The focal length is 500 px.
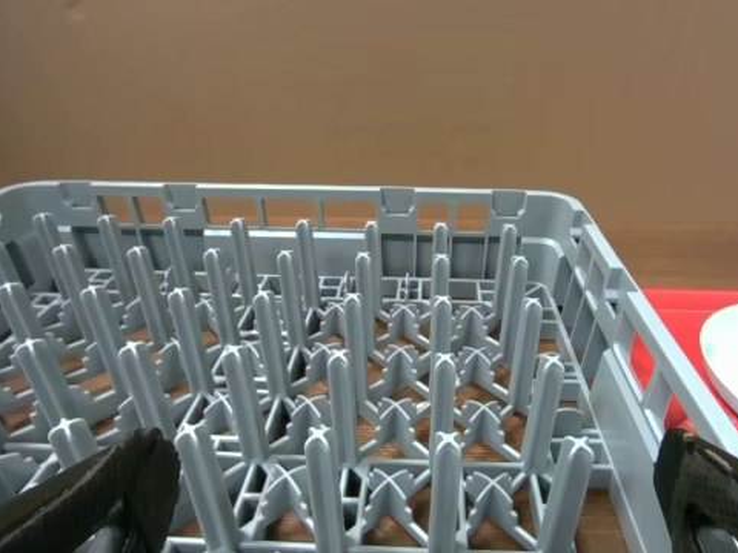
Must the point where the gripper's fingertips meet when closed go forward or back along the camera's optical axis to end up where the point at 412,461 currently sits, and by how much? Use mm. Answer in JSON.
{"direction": "forward", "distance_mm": 181}

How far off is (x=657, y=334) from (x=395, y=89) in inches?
15.92

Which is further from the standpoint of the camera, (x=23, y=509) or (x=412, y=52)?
(x=412, y=52)

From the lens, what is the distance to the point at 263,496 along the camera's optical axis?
0.260m

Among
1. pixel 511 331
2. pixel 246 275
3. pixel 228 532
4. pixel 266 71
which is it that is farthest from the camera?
pixel 266 71

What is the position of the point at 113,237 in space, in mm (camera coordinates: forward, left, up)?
(432, 210, 32)

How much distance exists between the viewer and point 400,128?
568 millimetres

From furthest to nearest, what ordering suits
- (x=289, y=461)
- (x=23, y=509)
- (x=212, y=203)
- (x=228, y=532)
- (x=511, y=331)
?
(x=212, y=203), (x=511, y=331), (x=289, y=461), (x=228, y=532), (x=23, y=509)

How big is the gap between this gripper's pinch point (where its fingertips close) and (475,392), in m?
0.254

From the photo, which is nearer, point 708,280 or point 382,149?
point 708,280

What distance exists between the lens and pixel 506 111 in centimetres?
54.5

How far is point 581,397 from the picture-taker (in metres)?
0.318

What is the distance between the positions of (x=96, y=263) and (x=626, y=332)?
0.472 meters

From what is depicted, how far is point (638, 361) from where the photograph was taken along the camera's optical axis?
0.362m

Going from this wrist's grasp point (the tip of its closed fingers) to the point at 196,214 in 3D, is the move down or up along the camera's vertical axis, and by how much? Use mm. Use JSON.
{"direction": "up", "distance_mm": 89}

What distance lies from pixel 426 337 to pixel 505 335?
62 millimetres

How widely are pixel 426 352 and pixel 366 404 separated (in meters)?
0.065

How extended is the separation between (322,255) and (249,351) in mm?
121

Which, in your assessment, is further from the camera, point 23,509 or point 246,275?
point 246,275

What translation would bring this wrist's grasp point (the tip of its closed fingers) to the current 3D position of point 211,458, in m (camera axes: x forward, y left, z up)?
(0.119, 0.073, -0.042)

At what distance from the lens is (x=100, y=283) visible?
1.557 feet

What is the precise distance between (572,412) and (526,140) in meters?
0.362

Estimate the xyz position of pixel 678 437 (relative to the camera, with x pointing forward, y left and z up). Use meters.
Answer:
(0.083, -0.055, -0.028)

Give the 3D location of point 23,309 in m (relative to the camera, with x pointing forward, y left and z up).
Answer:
(0.331, 0.214, -0.021)

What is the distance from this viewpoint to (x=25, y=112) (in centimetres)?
60.2

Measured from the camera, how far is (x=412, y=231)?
43.4cm

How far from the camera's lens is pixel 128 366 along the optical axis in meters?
0.260
